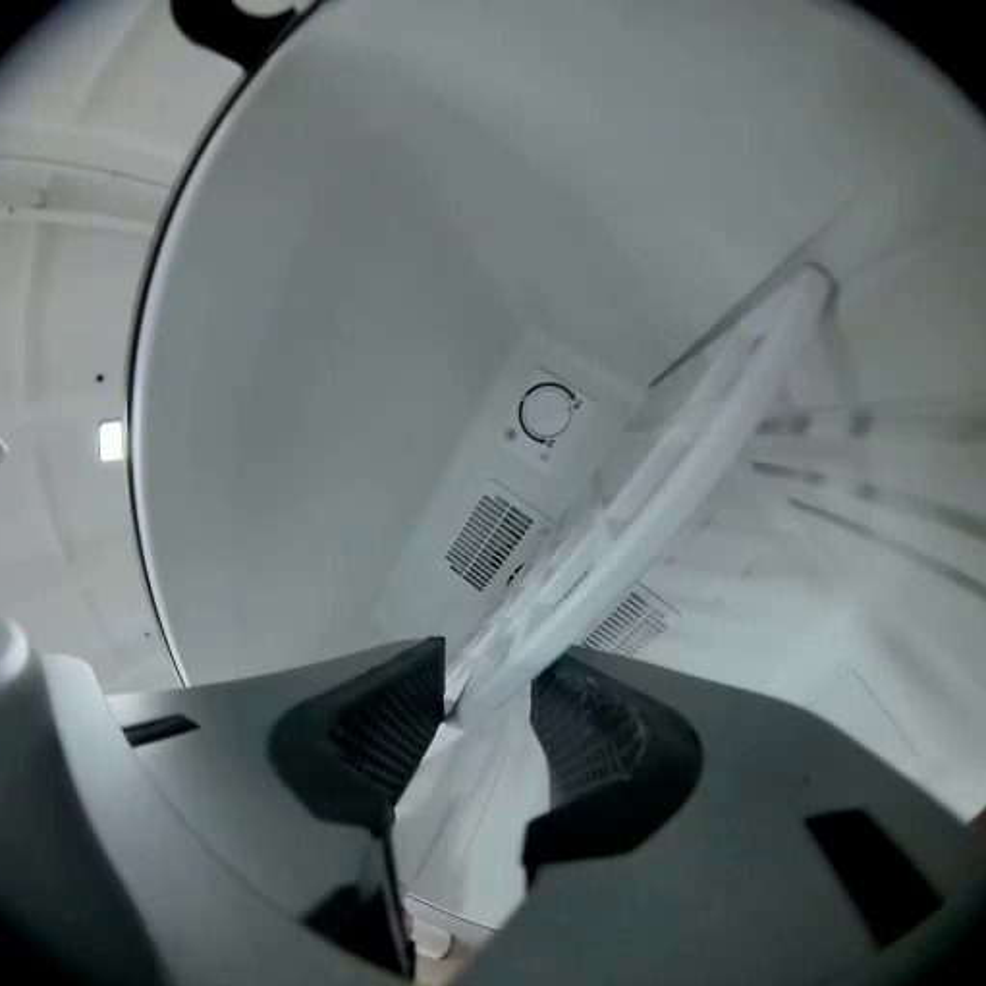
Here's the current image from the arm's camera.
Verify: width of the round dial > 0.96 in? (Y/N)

Y

